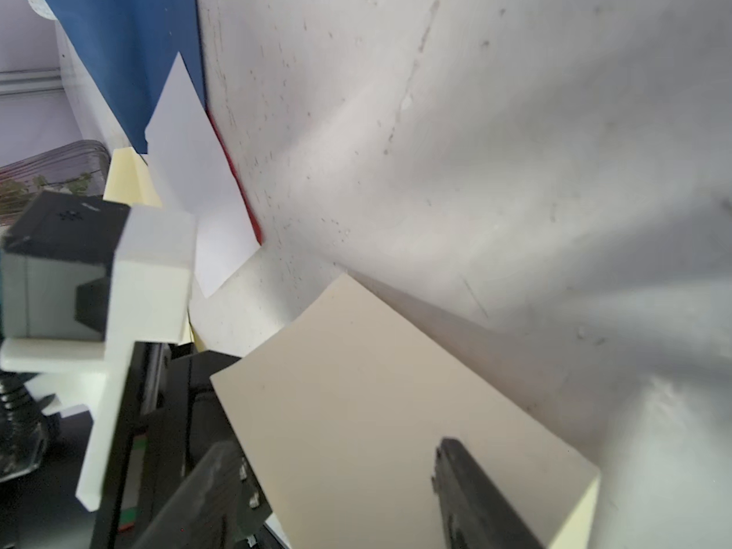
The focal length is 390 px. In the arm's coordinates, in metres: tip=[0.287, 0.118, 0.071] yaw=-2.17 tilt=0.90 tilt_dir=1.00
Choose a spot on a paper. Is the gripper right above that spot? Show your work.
Paper: pixel (371, 394)
Spot straight below the gripper: (461, 364)
Error right in the picture ≈ -0.017 m
Error up in the picture ≈ -0.011 m
Picture right, in the arm's axes = (cos(yaw), sin(yaw)) = (cos(-2.17), sin(-2.17)) = (-0.564, -0.826)
Picture up, in the arm's axes = (-sin(yaw), cos(yaw)) = (0.826, -0.564)
Move = error right · picture right + error up · picture up = -0.017 · (-0.564, -0.826) + (-0.011) · (0.826, -0.564) = (0.001, 0.020) m
New position = tip + move = (0.287, 0.118) + (0.001, 0.020) = (0.288, 0.138) m
Length of the move = √(0.001² + 0.020²) = 0.02002 m
Lined up (within 0.02 m)? 0.02002 ≥ 0.02, so no
